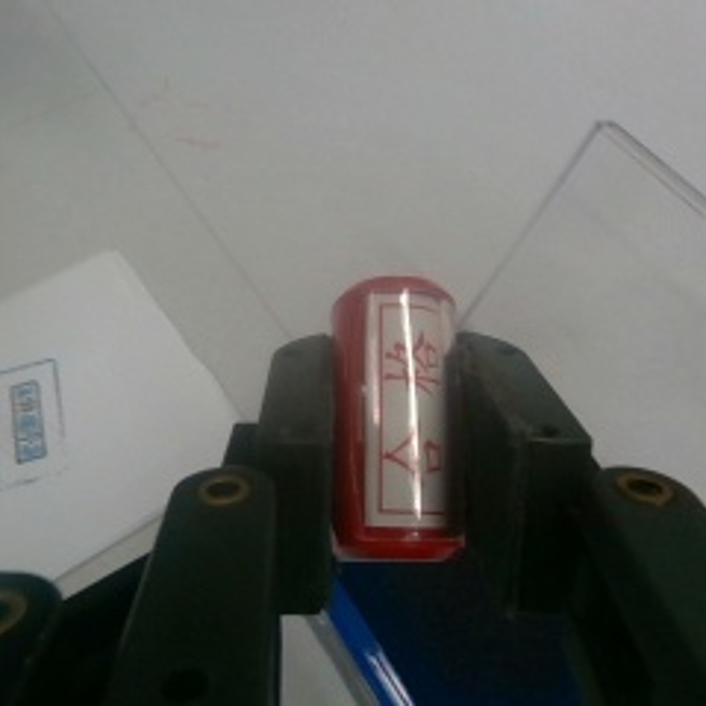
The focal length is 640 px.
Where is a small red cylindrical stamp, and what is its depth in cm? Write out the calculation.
Pixel: (395, 310)
Edge pixels: (394, 277), (398, 557)
Size in the image = √((398 − 394)² + (557 − 277)²) = 280 px
Physical size ≈ 4.0 cm
Distance = focal length × physical size / size in the image = 640 × 4.0 / 280 = 9.1 cm
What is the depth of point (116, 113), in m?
0.291
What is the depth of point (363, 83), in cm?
30.1
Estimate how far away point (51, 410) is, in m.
0.218
